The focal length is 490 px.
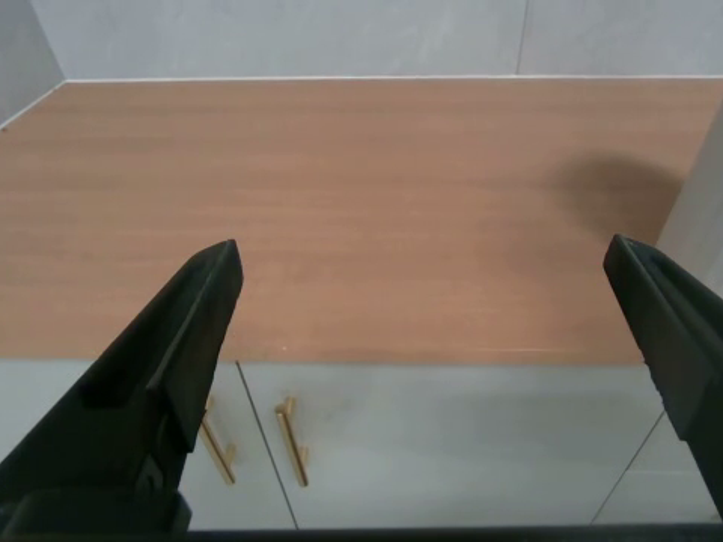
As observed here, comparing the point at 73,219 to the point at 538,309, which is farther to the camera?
the point at 73,219

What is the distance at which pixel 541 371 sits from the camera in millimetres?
396

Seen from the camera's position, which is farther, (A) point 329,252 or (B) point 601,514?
(B) point 601,514

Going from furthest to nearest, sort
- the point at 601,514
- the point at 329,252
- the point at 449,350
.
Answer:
the point at 601,514
the point at 329,252
the point at 449,350

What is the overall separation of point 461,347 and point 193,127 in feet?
1.772

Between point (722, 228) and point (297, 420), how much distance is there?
16.16 inches

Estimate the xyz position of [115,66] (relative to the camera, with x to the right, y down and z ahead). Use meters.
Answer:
(-0.428, -0.357, 0.870)

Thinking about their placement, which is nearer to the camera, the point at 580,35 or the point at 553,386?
the point at 553,386

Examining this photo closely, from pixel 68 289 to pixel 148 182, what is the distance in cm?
18.8

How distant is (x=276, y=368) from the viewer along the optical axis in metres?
0.413

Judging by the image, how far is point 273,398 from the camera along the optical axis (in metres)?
0.451

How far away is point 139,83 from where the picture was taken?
87.1 centimetres

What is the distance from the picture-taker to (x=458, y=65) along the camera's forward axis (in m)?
0.828

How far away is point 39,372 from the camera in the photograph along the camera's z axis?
42.8cm

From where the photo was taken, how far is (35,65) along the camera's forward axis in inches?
32.45

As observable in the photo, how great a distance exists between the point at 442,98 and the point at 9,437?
71.9cm

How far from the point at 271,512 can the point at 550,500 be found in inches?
15.23

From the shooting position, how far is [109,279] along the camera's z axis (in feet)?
1.594

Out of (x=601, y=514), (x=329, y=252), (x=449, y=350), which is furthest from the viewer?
(x=601, y=514)

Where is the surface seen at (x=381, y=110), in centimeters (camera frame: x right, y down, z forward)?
(3.3, -24.7, 74.7)

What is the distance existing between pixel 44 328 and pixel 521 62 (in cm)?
78.6

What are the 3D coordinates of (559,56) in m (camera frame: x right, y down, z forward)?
(0.338, -0.367, 0.807)

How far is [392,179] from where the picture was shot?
0.597m
